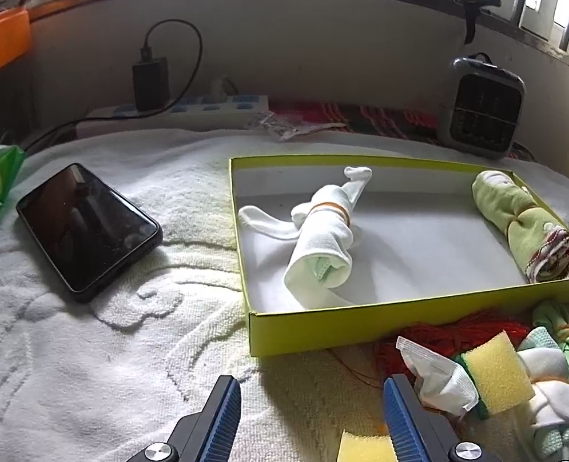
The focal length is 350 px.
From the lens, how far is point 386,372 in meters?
0.16

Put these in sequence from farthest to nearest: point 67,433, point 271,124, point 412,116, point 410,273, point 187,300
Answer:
point 412,116 > point 271,124 > point 410,273 > point 187,300 > point 67,433

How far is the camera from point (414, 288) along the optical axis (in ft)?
0.68

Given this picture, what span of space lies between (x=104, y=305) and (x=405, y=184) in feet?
0.83

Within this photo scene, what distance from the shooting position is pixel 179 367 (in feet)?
0.54

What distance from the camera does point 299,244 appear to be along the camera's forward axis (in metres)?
0.18

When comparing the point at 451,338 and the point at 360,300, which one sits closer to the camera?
the point at 451,338

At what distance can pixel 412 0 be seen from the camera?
0.44 m

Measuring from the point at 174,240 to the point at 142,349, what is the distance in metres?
0.09

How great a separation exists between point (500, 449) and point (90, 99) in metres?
0.65

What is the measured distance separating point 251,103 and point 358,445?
415 millimetres

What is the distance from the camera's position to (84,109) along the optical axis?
49.5 centimetres

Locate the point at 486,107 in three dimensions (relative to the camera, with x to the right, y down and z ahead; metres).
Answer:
(0.258, -0.175, 0.391)

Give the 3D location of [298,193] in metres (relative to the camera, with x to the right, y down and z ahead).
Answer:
(0.011, -0.030, 0.283)

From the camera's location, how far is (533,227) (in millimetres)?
221

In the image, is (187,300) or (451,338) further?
(187,300)

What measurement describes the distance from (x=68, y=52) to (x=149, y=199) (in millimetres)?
399

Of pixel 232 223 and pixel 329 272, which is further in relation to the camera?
pixel 232 223

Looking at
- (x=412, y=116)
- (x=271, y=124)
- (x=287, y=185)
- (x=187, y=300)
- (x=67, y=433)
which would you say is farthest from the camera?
(x=412, y=116)

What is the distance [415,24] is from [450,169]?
1.081 ft

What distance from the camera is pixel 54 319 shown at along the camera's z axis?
0.591 feet

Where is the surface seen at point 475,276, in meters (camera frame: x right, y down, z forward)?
(0.134, 0.028, 0.222)

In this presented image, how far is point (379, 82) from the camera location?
0.53 m
